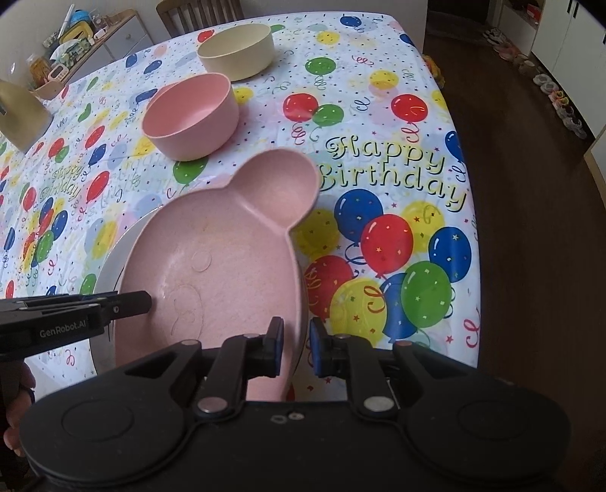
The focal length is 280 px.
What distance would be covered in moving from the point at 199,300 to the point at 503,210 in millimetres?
1235

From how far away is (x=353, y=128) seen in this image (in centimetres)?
26.8

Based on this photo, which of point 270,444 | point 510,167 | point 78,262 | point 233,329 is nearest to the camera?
point 270,444

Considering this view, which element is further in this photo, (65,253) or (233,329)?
(65,253)

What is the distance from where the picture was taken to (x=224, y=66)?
0.300 m

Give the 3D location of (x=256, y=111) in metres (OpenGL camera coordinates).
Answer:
(-0.047, 0.171, -0.297)

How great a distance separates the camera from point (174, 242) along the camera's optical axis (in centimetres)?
19.4

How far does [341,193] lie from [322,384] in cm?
16.0

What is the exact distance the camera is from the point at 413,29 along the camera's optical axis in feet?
2.787

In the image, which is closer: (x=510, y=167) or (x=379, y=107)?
(x=379, y=107)

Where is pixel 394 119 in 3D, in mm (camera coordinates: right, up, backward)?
(104, 148, -265)

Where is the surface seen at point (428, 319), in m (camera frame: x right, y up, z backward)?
(0.099, -0.047, -0.193)

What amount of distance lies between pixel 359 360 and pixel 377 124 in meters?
0.262

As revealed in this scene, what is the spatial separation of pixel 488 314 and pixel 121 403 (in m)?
1.074

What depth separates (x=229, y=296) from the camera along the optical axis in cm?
17.4

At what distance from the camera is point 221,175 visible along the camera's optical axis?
0.886 feet

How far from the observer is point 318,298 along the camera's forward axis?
8.43 inches

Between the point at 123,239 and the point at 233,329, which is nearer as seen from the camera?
the point at 233,329

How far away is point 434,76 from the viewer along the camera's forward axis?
89.4 cm

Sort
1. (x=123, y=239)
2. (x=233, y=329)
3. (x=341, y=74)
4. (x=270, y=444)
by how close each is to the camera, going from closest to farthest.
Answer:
1. (x=270, y=444)
2. (x=233, y=329)
3. (x=123, y=239)
4. (x=341, y=74)

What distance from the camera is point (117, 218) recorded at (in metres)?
0.279

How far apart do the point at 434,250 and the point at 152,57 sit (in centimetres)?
64.6

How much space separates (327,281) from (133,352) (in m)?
0.158
